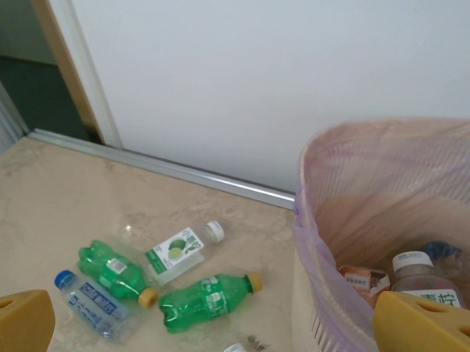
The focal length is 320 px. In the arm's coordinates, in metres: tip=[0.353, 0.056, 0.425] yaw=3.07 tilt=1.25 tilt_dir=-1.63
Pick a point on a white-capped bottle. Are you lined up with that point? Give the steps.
White-capped bottle: pixel (413, 272)
Where the gripper would land if lowered straight down: below the image
Offset right in the image ≈ 0.217 m
Offset up in the image ≈ 0.150 m
Image right, in the arm's axes = (cos(yaw), sin(yaw)) = (cos(3.07), sin(3.07)) = (-0.997, 0.072)
Image up, in the arm's axes = (-sin(yaw), cos(yaw)) = (-0.072, -0.997)
Move = offset right · image right + offset up · image up = 0.217 · (-0.997, 0.072) + 0.150 · (-0.072, -0.997) = (-0.227, -0.134) m
Goal = tip + move = (0.353, 0.056) + (-0.227, -0.134) = (0.126, -0.078) m
Length of the move = √((-0.227)² + (-0.134)²) = 0.264 m
Lined up (within 0.02 m)? 0.264 ≥ 0.02, so no
